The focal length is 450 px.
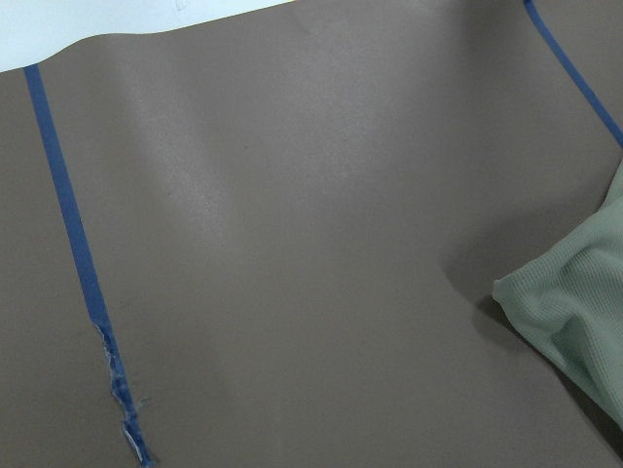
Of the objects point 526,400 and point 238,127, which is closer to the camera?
point 526,400

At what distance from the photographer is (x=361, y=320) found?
283mm

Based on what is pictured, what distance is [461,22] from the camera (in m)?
0.381

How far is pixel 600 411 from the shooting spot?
278mm

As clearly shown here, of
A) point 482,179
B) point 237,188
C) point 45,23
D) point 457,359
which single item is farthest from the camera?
point 45,23

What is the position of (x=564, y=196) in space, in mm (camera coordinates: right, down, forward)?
(184, -29, 331)

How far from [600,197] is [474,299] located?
13.3 centimetres

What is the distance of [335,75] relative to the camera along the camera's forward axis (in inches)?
13.72

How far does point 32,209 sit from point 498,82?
0.352 m

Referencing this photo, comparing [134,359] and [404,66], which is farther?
[404,66]

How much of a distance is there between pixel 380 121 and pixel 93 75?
0.211m

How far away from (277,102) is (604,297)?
10.29 inches

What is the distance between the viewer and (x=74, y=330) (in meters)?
0.265

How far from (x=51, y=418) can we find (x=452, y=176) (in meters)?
0.294

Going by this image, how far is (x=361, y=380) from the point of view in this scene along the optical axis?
0.270m

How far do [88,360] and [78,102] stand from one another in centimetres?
17.8

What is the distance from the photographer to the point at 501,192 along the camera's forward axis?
326 millimetres

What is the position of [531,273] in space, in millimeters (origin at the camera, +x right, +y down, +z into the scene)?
(131, 22, 271)

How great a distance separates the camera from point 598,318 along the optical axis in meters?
0.296

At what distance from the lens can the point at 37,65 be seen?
1.065ft

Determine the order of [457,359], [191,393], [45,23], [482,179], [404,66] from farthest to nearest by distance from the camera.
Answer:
[45,23]
[404,66]
[482,179]
[457,359]
[191,393]

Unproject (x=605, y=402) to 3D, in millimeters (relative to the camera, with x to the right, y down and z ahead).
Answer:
(179, 101, 274)

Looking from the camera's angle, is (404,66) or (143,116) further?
(404,66)
